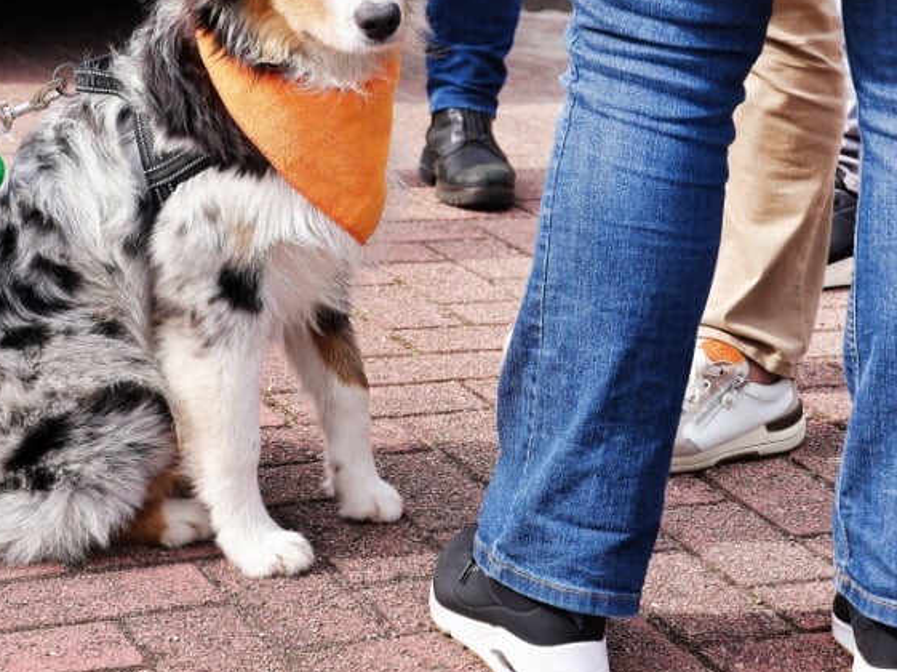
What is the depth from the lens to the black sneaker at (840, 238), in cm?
486.7
